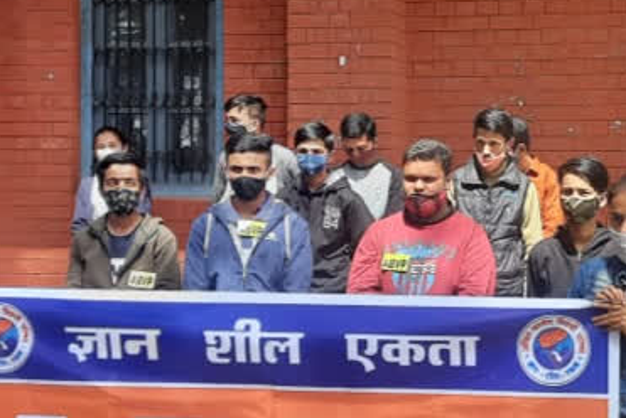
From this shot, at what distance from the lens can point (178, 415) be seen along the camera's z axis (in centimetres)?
392

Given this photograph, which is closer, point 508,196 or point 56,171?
point 508,196

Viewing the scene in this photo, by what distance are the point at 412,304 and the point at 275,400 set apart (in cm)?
49

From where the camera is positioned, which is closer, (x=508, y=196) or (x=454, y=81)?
(x=508, y=196)

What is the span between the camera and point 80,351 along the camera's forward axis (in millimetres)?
3998

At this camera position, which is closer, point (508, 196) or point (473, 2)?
point (508, 196)

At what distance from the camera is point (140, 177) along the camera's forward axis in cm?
563

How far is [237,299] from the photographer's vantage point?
3.89 meters

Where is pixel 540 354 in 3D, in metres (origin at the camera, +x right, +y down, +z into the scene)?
(0.64, 0.41, 3.78)

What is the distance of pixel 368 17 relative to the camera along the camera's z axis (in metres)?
7.48

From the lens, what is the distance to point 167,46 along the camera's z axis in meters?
8.18

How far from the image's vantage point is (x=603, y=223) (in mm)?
7020

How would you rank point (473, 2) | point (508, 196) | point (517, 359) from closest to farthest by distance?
1. point (517, 359)
2. point (508, 196)
3. point (473, 2)

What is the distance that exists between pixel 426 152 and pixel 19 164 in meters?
4.17

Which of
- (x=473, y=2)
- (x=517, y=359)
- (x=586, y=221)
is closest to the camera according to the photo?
(x=517, y=359)

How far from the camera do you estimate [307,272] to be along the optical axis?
5466mm

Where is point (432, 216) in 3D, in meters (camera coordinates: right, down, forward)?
(0.43, 0.03, 4.84)

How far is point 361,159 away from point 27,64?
273cm

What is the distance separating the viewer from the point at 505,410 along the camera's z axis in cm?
378

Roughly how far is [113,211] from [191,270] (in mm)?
409

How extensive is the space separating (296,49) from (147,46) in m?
1.13

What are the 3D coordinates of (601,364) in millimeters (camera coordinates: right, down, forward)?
(812, 440, 3762)

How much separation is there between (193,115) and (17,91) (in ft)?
3.70
